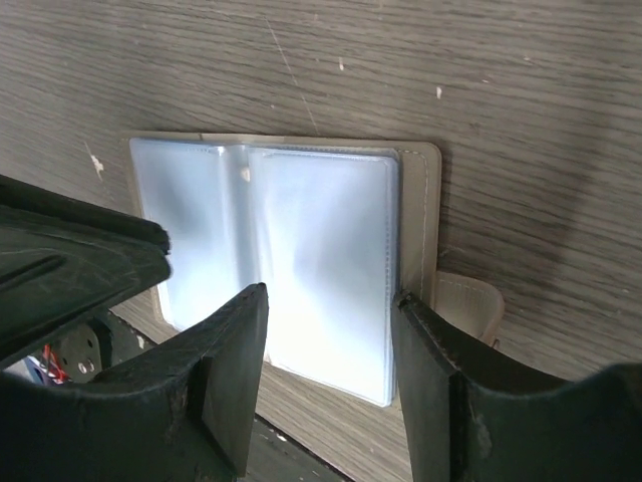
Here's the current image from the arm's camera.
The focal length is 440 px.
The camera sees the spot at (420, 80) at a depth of 128 mm.
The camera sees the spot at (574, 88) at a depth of 106 mm.
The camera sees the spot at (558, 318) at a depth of 124 mm.
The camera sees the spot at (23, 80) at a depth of 263 mm.
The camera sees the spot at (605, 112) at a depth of 104 mm.
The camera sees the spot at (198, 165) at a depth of 183 mm.
